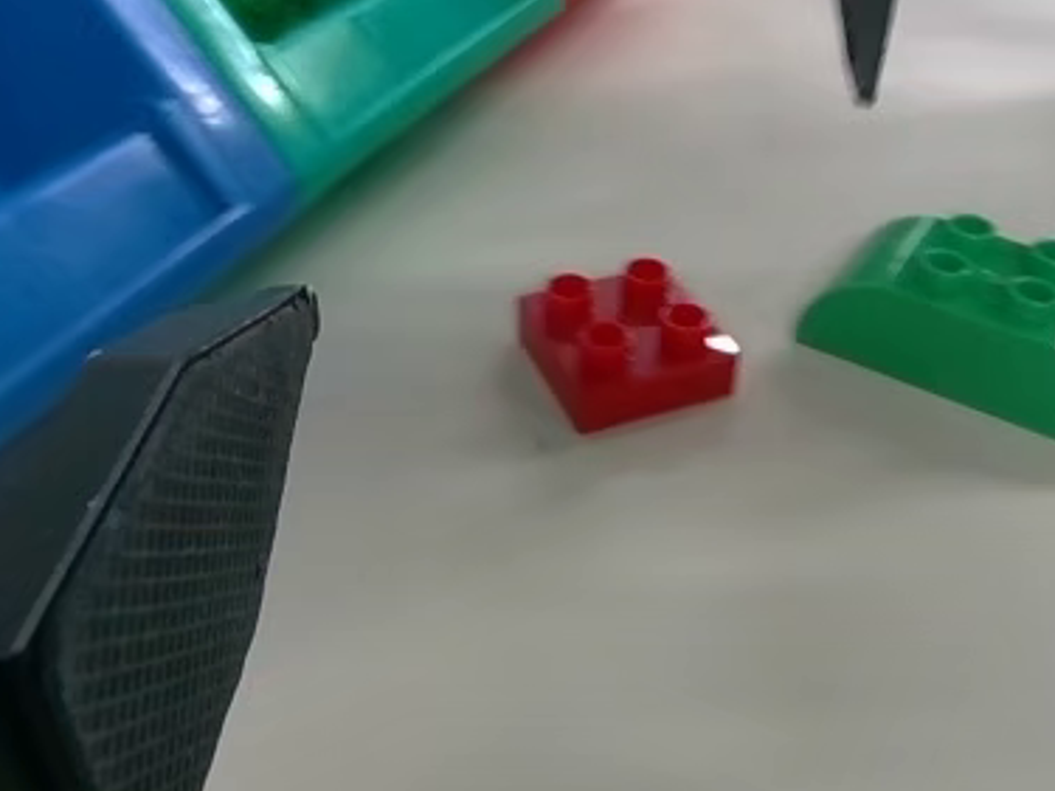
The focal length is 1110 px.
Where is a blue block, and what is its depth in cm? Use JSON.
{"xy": [57, 175], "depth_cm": 16.1}
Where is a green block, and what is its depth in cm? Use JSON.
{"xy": [949, 308], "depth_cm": 19.6}
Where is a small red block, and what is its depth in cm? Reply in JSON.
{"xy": [625, 350], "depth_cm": 18.8}
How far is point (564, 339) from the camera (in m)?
0.199
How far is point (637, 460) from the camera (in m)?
0.185
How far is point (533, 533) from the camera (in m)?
0.170
